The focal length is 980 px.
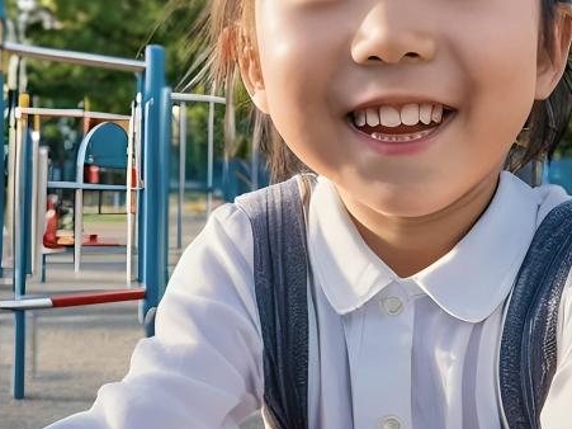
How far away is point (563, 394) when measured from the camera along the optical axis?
2.02 ft

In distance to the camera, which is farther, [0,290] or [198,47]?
[0,290]

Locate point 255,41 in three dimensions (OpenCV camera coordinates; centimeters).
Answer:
(-2, -14, 78)

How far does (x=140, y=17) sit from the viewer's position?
11022 mm

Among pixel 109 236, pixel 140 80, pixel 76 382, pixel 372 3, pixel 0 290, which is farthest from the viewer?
pixel 109 236

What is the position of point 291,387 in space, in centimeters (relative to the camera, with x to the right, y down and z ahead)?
(1, 13, 76)

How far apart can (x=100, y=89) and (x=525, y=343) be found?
34.5 ft

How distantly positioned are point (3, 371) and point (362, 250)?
2.30m

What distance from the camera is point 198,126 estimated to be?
970 cm

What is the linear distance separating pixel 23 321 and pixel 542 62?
6.16ft

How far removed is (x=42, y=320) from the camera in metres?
4.04

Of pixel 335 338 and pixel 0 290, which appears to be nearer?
pixel 335 338

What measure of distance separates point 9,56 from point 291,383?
1.45 m

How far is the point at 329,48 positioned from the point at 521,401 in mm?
282

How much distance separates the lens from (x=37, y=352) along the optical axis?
3.16 meters

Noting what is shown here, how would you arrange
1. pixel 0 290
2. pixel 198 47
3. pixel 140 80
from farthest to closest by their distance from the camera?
pixel 0 290 → pixel 140 80 → pixel 198 47

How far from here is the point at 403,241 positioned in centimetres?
76

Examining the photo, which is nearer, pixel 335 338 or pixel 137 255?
pixel 335 338

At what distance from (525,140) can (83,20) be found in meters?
10.2

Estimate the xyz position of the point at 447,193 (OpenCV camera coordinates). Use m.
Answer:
(0.11, -0.01, 0.65)

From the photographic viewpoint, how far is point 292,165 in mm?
1107

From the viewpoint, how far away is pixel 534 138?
101cm

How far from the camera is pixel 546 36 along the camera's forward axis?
77 centimetres
